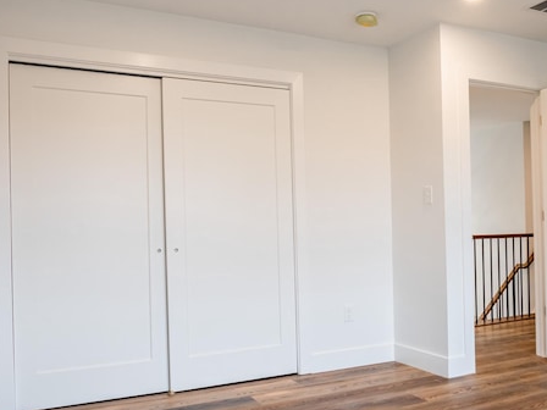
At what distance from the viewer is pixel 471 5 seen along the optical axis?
3435 mm

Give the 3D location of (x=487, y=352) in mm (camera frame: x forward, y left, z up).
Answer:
(4365, -1776, -1219)

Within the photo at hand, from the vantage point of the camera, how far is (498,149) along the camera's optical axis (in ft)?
28.9

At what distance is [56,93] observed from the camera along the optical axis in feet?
11.0

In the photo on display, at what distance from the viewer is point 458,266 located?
12.0 feet

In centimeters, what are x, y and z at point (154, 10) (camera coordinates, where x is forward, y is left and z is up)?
(352, 74, 122)

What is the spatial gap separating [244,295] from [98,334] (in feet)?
3.12

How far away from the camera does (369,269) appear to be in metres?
4.05

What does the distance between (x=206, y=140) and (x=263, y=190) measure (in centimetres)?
51

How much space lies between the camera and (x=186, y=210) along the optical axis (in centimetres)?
355

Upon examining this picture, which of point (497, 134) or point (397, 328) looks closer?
point (397, 328)

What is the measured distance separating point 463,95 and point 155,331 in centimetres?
261

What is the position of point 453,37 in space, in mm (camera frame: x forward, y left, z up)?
(3767, -1255, 1168)

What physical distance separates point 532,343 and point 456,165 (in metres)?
2.04

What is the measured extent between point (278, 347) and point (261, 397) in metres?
0.50

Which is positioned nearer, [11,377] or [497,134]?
[11,377]

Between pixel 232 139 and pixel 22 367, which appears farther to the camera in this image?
pixel 232 139

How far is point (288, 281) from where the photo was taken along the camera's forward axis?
3810 millimetres

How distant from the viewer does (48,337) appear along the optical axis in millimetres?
3222

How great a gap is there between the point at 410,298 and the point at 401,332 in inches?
11.9

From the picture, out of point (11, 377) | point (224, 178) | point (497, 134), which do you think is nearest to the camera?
point (11, 377)

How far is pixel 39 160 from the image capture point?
10.7ft

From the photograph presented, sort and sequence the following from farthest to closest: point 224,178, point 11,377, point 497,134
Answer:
1. point 497,134
2. point 224,178
3. point 11,377
